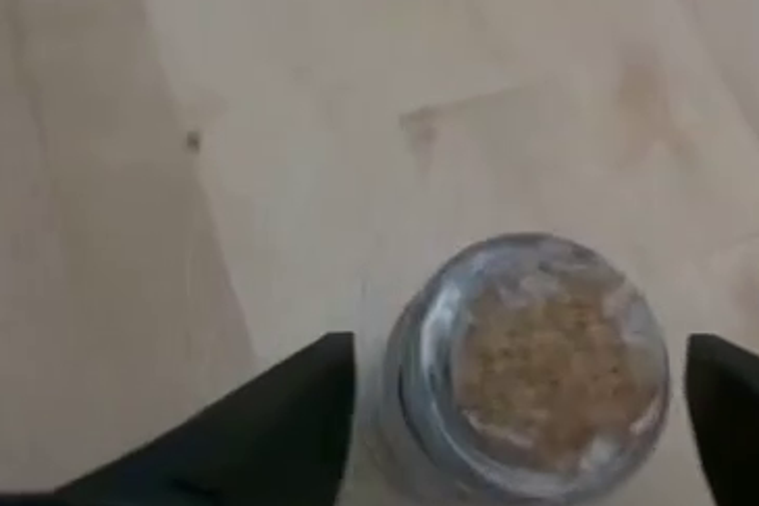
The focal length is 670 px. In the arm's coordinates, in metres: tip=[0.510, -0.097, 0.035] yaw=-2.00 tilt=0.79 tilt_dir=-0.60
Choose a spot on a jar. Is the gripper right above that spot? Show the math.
Jar: pixel (525, 371)
Going straight down, the gripper lands at: (524, 358)
Offset right in the picture ≈ -0.001 m
Offset up in the picture ≈ -0.003 m
Picture right, in the arm's axes = (cos(yaw), sin(yaw)) = (cos(-2.00), sin(-2.00)) = (-0.416, -0.909)
Picture up, in the arm's axes = (-sin(yaw), cos(yaw)) = (0.909, -0.416)
Move = offset right · picture right + offset up · picture up = -0.001 · (-0.416, -0.909) + (-0.003) · (0.909, -0.416) = (-0.002, 0.002) m
Goal = tip + move = (0.510, -0.097) + (-0.002, 0.002) = (0.508, -0.095) m
Distance to move = √((-0.002)² + 0.002²) = 0.003 m
Lined up (within 0.02 m)? 0.003 < 0.02, so yes
